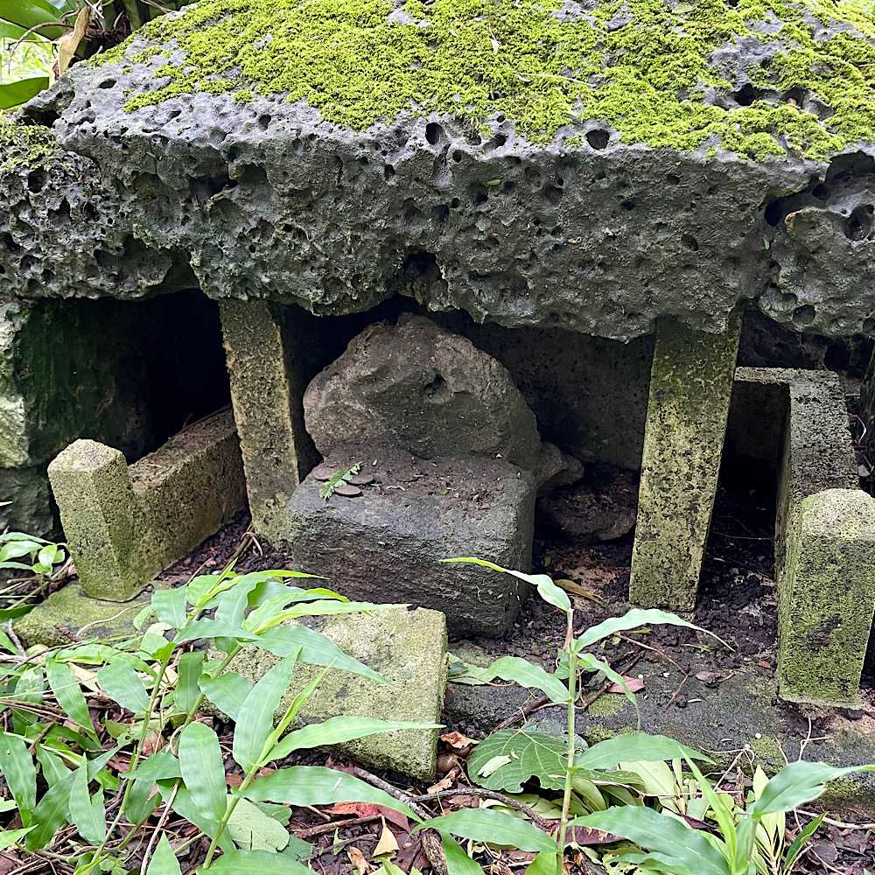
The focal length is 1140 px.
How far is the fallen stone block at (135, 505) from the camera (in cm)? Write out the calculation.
Edge pixels: (62, 531), (246, 492)
Actual size: about 21.0 cm
Apparent size = sqrt((246 - 62)^2 + (531 - 492)^2) = 188 px
Distance from the camera = focal length * actual size / apparent size = 1140 * 21.0 / 188 = 127.3 cm
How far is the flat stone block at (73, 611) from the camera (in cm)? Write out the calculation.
Edge pixels: (17, 620), (142, 608)
Actual size: about 13.5 cm
Apparent size = sqrt((142 - 17)^2 + (620 - 608)^2) = 126 px
Distance from the camera = focal length * actual size / apparent size = 1140 * 13.5 / 126 = 122.1 cm
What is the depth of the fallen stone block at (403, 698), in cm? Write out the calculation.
Edge pixels: (228, 668), (447, 666)
Actual size: about 19.9 cm
Apparent size = sqrt((447 - 228)^2 + (668 - 666)^2) = 219 px
Distance from the camera = focal length * actual size / apparent size = 1140 * 19.9 / 219 = 103.6 cm
